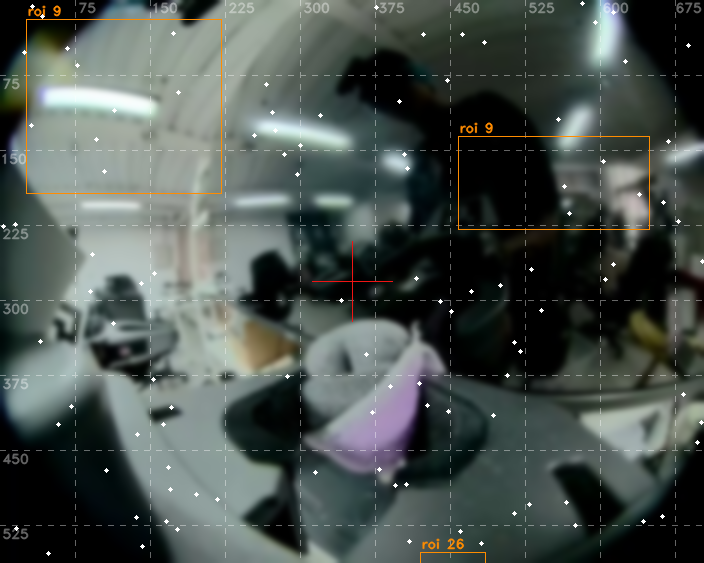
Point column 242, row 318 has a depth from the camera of 70.3 centimeters.
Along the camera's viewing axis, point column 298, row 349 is 94.9 centimeters out.
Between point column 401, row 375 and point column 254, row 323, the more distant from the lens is point column 254, row 323.
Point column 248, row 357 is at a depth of 68.7 centimeters.
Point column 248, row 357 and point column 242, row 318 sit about 18.9 centimeters from each other.
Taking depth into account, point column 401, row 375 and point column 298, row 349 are 102.4 centimeters apart.
